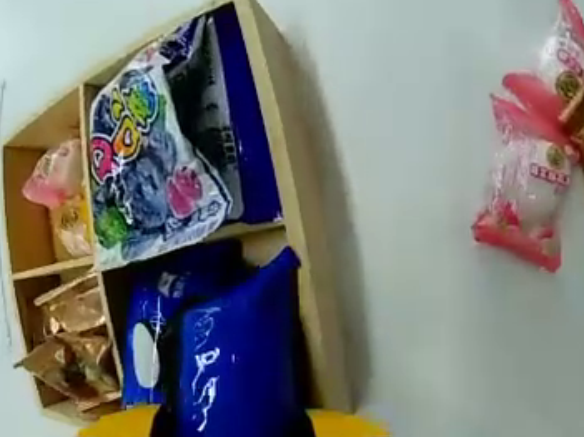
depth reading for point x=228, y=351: 0.09m.
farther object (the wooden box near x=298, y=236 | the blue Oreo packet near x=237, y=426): The wooden box.
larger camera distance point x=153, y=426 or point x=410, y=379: Point x=410, y=379.
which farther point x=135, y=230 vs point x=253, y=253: Point x=253, y=253.
